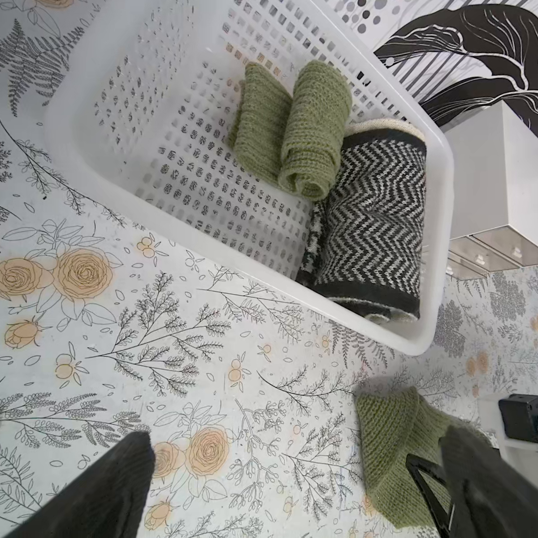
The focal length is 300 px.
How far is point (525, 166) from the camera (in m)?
0.404
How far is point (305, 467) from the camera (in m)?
0.333
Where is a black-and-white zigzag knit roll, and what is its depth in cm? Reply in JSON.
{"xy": [366, 275], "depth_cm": 28.7}
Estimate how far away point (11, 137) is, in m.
0.237
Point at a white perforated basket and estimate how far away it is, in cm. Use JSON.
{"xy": [142, 107], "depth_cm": 25.7}
